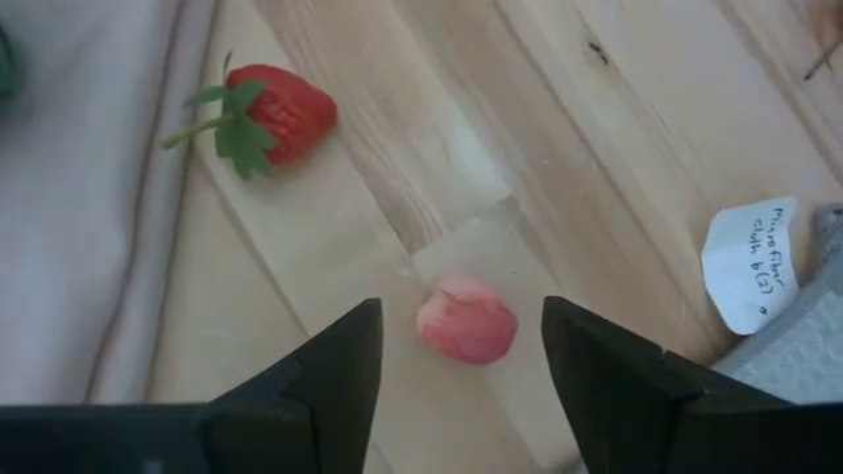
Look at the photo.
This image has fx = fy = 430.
On which side of the white paper label does the gripper appear in the picture, right or left? left
Which direction, right or left, would a robot push the small strawberry at (277, 120) to get it to the white paper label? right
The small strawberry at (277, 120) remains still. In the picture, must the white paper label travel down or up to get to it? up
